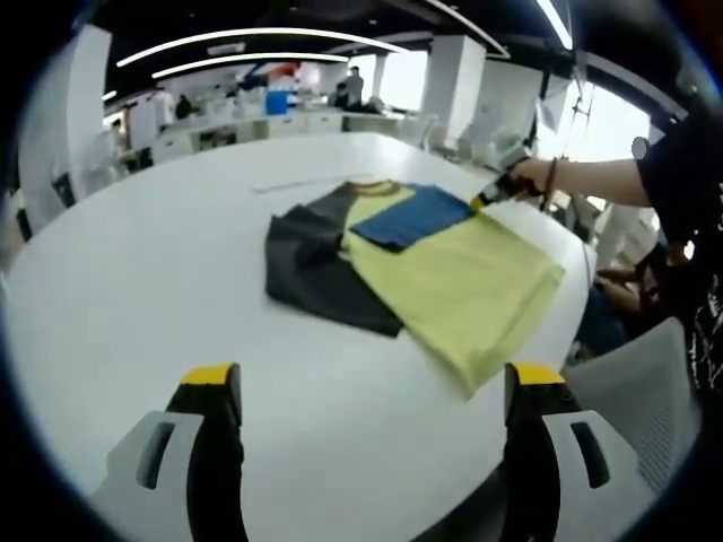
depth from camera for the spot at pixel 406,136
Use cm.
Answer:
237.4 cm
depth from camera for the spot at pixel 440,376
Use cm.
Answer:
19.5 cm
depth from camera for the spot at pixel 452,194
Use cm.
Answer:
51.8 cm
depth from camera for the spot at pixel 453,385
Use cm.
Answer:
18.8 cm
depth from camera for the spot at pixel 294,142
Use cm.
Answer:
81.7 cm
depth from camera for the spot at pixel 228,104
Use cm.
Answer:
148.8 cm
